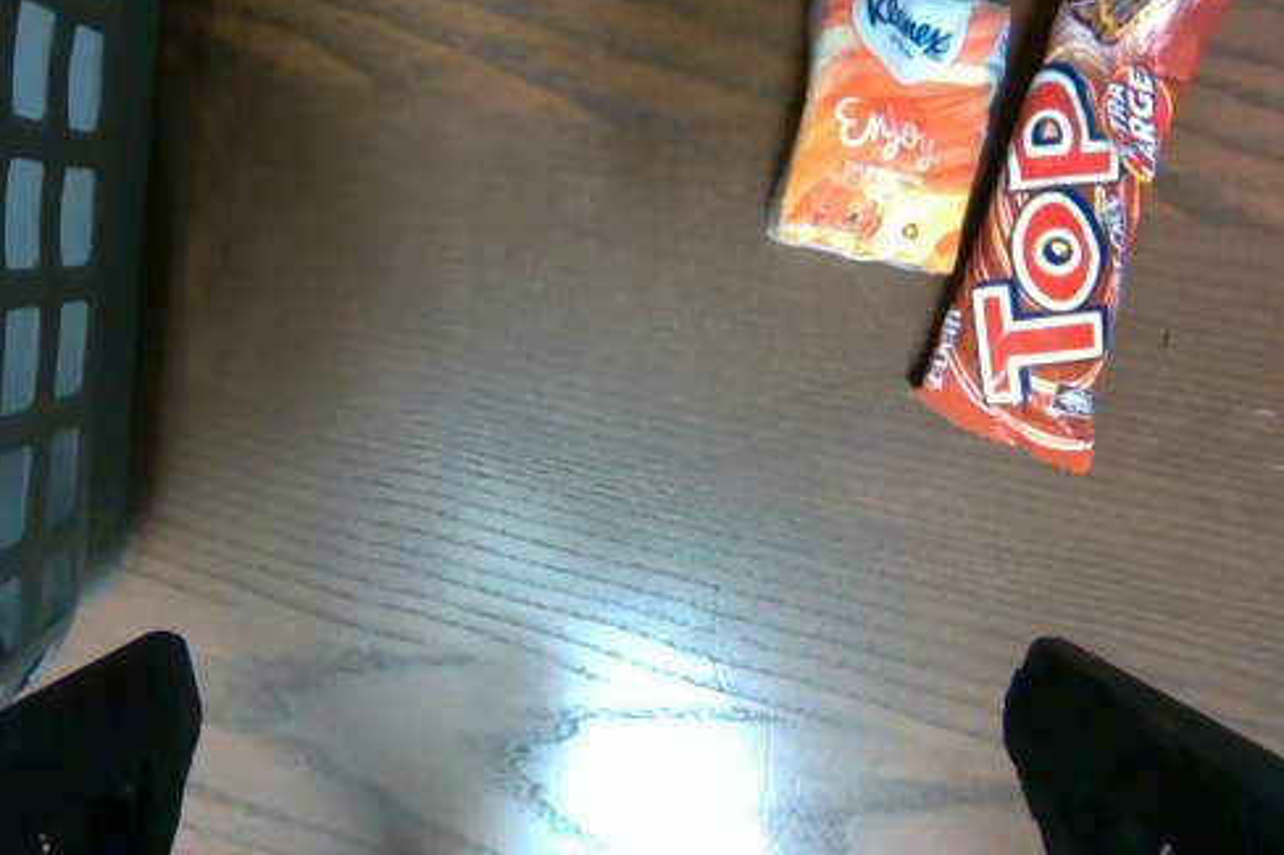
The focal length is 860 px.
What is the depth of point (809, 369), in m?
0.271
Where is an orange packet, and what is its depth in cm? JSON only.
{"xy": [909, 35], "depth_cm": 22.6}
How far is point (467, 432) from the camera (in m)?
0.284
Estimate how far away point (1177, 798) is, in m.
0.069
